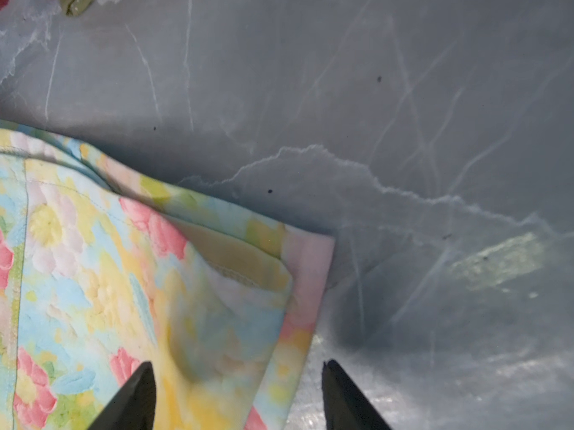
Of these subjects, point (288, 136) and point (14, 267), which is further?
point (14, 267)

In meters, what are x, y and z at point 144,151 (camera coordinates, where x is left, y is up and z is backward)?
(0.066, 0.028, -0.122)

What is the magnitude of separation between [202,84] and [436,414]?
139 millimetres

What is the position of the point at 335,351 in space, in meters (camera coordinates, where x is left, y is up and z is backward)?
(-0.017, -0.048, -0.111)

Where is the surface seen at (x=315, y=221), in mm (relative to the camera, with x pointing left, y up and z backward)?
(-9, -2, -106)

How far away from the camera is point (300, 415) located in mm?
119

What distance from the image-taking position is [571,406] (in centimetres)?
9.5

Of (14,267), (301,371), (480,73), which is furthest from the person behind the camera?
(14,267)

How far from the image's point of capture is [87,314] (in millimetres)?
135

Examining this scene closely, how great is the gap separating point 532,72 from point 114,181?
147 mm

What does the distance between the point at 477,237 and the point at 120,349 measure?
0.155 metres

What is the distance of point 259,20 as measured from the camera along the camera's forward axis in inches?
4.00

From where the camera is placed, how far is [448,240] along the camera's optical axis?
97 mm

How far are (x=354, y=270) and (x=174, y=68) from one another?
10.4 cm

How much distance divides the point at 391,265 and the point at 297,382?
0.056 metres

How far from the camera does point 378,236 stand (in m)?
0.101

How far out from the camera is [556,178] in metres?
0.088

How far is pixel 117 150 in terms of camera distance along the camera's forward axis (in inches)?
4.96

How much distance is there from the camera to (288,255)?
0.108 m

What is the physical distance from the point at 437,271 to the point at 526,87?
0.052 meters

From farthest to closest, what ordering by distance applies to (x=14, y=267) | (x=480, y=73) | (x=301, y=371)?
(x=14, y=267), (x=301, y=371), (x=480, y=73)

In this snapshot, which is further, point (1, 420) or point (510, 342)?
point (1, 420)

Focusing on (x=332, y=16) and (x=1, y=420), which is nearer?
(x=332, y=16)
